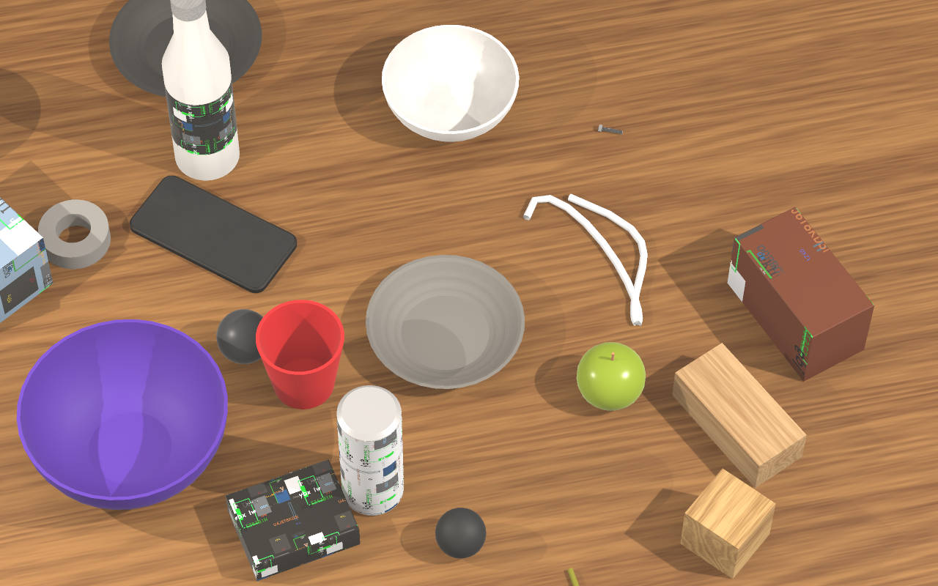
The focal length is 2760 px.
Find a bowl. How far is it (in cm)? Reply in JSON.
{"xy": [122, 413], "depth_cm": 240.2}
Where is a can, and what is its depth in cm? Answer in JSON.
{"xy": [371, 450], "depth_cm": 225.5}
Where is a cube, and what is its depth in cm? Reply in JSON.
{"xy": [727, 523], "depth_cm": 228.9}
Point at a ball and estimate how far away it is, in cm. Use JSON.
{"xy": [239, 336], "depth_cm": 239.8}
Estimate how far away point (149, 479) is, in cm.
236.6
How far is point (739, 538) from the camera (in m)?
2.282
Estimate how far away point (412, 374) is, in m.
2.410
